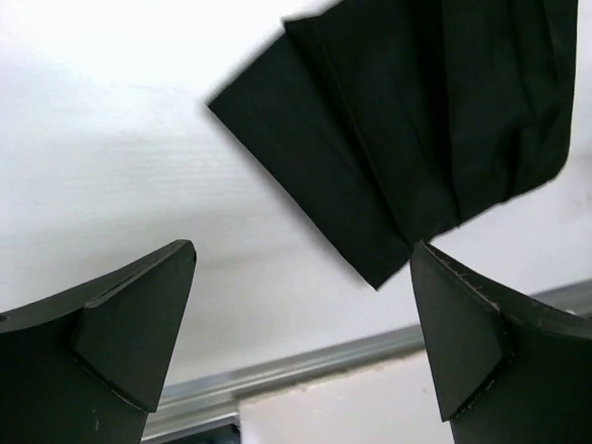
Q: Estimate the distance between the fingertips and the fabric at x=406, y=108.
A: Approximately 7.4 in.
